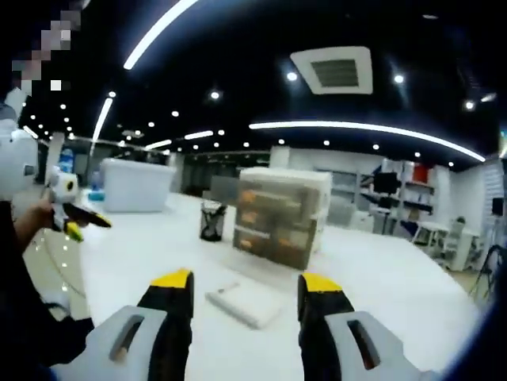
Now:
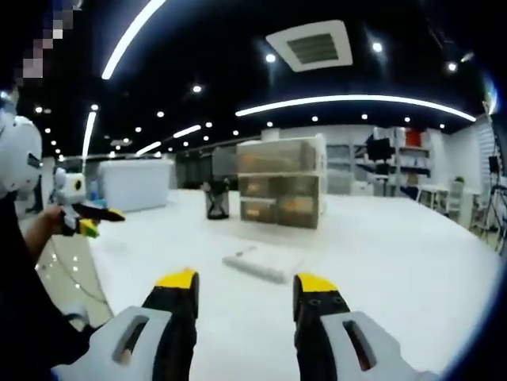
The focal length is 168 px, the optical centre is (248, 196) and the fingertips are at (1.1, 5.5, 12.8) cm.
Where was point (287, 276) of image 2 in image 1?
[264, 323]
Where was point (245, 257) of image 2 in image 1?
[226, 295]
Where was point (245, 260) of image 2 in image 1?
[226, 299]
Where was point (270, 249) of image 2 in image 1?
[253, 290]
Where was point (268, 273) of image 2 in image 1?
[246, 317]
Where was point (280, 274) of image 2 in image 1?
[258, 320]
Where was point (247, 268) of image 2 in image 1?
[227, 308]
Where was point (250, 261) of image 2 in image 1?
[230, 301]
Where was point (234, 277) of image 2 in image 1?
[213, 315]
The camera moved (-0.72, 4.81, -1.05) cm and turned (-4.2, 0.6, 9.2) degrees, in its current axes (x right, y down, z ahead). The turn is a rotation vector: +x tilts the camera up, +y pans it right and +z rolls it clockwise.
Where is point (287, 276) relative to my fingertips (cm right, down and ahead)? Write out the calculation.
Same point in image 1: (264, 323)
Lens distortion: too large to triangulate
Estimated depth ~ 20.7 cm
Right of the camera ~ 5.2 cm
Down from the camera ~ 11.0 cm
From the fingertips = (right, down, depth) - fingertips = (5.2, 11.0, 20.7) - (1.1, 5.5, 12.8) = (4.1, 5.5, 7.9) cm
Between the fingers? no
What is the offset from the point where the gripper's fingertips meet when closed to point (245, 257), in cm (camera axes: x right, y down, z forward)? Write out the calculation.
Same point in image 1: (226, 295)
Lens distortion: too large to triangulate
Estimated depth ~ 25.6 cm
Right of the camera ~ -0.6 cm
Down from the camera ~ 9.8 cm
From the fingertips = (right, down, depth) - fingertips = (-0.6, 9.8, 25.6) - (1.1, 5.5, 12.8) = (-1.7, 4.3, 12.8) cm
Between the fingers? no
